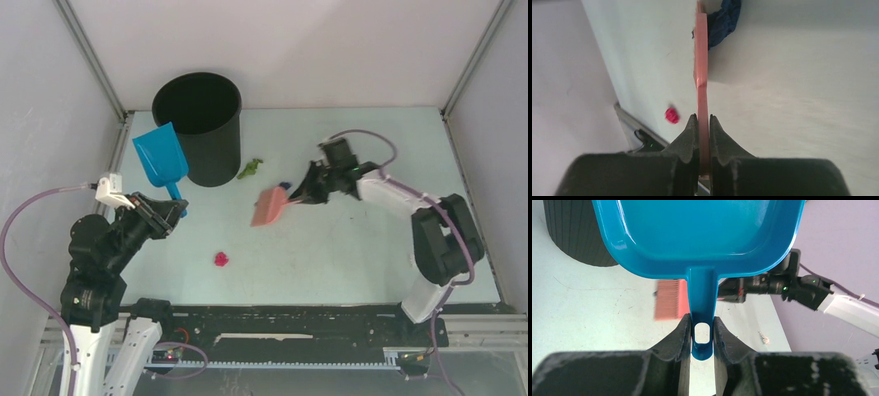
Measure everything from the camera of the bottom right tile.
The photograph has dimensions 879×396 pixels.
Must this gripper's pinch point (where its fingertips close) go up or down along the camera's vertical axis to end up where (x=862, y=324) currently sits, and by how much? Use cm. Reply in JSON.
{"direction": "down", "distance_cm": 3.7}

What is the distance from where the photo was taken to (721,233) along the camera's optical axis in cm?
12.0

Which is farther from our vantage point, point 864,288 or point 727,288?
point 864,288

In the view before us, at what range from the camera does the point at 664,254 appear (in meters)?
0.122

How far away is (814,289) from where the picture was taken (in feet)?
1.275

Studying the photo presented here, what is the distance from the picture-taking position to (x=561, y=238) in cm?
34.7

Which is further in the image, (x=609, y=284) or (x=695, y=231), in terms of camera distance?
(x=609, y=284)

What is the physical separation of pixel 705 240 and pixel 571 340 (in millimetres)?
355

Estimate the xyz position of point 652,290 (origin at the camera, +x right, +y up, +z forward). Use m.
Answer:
(-0.150, 0.022, 0.489)

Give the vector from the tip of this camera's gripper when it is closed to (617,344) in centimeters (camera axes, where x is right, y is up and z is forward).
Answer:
(-19.2, -8.3, 23.1)

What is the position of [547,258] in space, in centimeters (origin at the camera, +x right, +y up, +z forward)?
(-32.9, 8.4, 36.0)

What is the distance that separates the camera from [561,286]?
1.170ft

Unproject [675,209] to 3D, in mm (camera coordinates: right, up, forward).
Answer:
(-20, 57, 112)

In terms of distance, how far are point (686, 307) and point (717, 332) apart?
0.377 m

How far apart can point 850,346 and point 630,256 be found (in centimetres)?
91.2

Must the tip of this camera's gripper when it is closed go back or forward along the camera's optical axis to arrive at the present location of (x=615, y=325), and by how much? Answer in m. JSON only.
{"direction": "forward", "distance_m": 0.243}

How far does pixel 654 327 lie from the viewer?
1.480ft

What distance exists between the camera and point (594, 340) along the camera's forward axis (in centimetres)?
35.7

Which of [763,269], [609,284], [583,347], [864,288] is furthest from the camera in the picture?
[864,288]

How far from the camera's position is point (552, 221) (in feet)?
1.064

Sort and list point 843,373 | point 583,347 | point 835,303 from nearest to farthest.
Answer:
1. point 843,373
2. point 583,347
3. point 835,303

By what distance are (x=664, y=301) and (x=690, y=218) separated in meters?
0.391

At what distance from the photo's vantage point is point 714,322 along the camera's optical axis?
123 mm

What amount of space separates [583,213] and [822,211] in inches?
36.67

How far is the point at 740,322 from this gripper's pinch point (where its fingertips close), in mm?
555

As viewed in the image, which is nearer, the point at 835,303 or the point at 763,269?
the point at 763,269

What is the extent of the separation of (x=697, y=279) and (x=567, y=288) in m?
0.374
